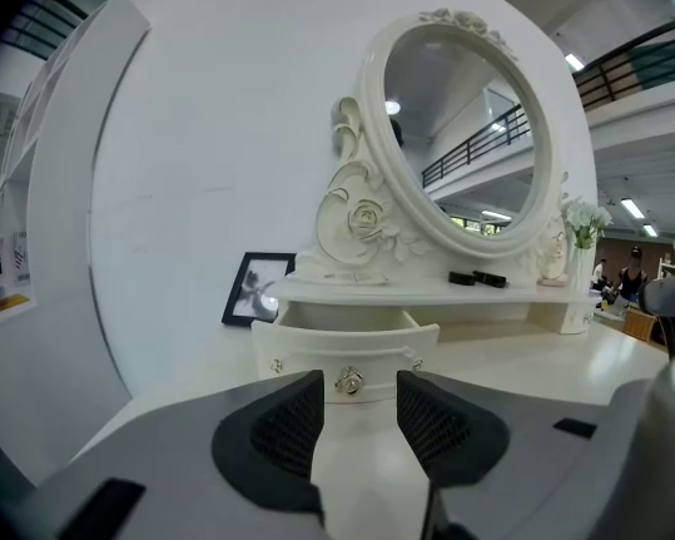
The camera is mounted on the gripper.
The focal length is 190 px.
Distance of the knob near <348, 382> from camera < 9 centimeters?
no

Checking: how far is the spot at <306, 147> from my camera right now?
Approximately 34.8 centimeters.

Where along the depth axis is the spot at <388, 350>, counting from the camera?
The spot at <388, 350> sits about 14.7 centimeters away.

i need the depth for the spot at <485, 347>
That's 23.7 centimeters.

